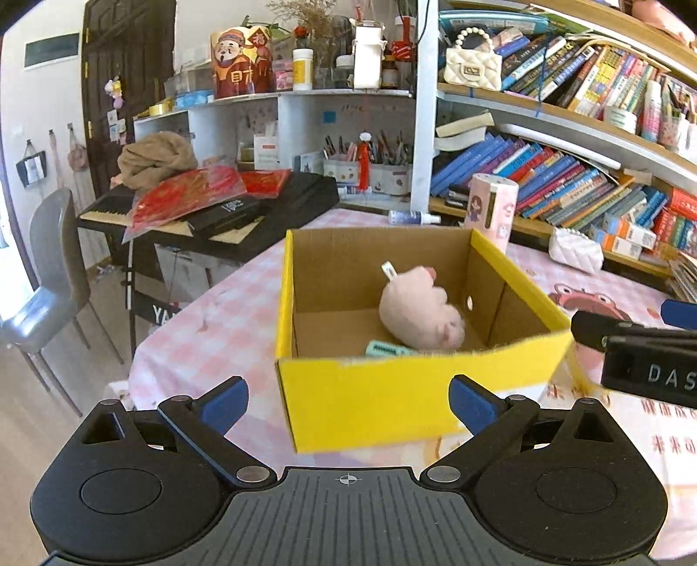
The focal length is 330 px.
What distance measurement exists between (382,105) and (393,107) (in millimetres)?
36

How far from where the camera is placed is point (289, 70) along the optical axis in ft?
2.320

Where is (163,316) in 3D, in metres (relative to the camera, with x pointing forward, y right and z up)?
(1.048, -0.683, -0.057)

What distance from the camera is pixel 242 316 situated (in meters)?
0.411

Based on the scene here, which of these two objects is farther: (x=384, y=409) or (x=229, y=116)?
(x=229, y=116)

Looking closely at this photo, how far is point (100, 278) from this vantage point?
1.860 m

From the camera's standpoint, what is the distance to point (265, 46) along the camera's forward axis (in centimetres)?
71.3

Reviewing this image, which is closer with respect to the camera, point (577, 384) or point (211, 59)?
point (577, 384)

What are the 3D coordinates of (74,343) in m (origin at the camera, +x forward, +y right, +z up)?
(1.318, -1.543, -0.240)

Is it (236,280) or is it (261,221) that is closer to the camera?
(236,280)

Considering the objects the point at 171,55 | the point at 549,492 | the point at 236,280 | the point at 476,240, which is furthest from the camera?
the point at 171,55

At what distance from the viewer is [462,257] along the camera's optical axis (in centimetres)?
40.0

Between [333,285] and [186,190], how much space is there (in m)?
0.619

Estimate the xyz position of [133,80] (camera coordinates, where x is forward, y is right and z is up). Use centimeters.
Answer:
(113.3, -114.7, 116.6)

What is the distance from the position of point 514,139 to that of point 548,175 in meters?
0.114

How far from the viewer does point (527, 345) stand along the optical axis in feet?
0.692

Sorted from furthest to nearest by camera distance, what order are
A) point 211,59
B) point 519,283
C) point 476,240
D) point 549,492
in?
point 211,59, point 476,240, point 519,283, point 549,492

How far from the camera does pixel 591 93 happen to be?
1.491ft

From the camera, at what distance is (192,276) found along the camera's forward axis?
122.7 cm

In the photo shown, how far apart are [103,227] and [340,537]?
3.547 ft

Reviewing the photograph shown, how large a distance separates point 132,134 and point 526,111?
6.031 feet

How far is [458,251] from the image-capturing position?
394 mm

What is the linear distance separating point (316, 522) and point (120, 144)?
7.061 ft
